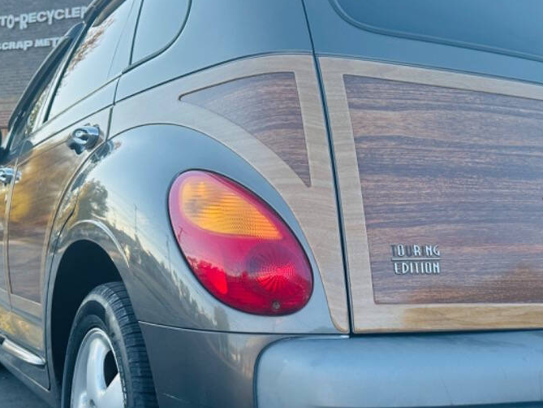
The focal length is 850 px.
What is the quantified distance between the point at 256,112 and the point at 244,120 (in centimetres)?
3

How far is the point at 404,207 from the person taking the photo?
5.62 feet

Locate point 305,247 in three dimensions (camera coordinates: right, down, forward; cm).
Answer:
(7, 8, 164)

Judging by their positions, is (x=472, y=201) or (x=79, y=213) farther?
(x=79, y=213)

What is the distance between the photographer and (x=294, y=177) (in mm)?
1690

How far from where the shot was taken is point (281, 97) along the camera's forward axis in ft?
5.83

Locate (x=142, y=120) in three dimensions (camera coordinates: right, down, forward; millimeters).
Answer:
(-314, -203, 2147)

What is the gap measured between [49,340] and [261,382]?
3.89 ft

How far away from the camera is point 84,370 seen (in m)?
2.25

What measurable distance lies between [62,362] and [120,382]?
64cm

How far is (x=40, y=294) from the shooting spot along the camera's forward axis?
272cm

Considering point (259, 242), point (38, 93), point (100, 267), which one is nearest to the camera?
point (259, 242)

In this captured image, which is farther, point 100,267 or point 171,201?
point 100,267

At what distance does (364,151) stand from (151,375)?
67cm

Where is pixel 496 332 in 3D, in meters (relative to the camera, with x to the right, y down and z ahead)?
(0.45, 0.26, 1.67)

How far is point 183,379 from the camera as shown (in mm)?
1704

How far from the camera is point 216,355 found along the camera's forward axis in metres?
1.62

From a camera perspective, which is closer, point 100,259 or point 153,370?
point 153,370

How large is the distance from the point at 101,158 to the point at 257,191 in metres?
0.70

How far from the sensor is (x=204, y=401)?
165 cm

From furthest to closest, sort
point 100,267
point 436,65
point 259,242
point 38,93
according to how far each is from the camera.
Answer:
point 38,93 > point 100,267 > point 436,65 > point 259,242

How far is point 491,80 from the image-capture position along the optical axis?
1970 millimetres

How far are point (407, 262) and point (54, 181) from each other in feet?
4.58
